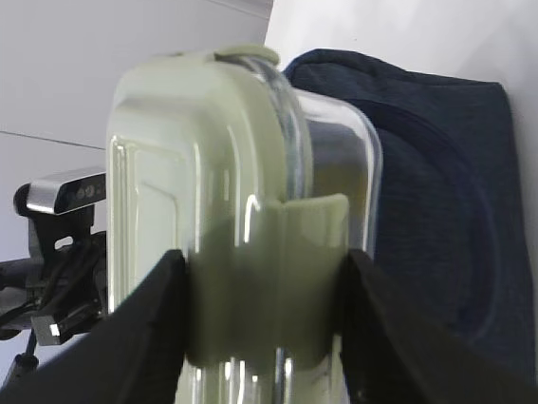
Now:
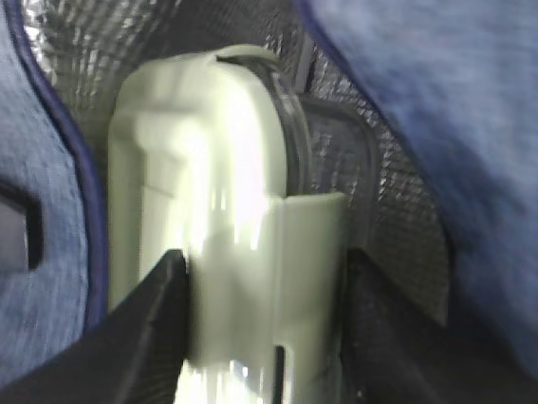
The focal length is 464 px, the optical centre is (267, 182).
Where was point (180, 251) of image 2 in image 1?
moved
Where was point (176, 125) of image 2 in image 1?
moved
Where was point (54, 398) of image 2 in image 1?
on the gripper
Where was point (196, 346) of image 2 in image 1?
moved
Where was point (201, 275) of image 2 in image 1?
moved
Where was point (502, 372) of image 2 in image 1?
on the gripper
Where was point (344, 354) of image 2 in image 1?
on the gripper
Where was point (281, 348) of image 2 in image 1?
moved
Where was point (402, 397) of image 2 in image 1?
on the gripper
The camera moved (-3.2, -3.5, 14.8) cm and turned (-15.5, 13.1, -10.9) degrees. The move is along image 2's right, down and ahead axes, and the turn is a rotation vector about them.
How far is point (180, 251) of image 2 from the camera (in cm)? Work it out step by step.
In image 1: it moved, so can't triangulate
Depth ≈ 11.5 cm
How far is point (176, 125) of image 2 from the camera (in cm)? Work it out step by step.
In image 1: it moved, so can't triangulate
Depth ≈ 11.0 cm
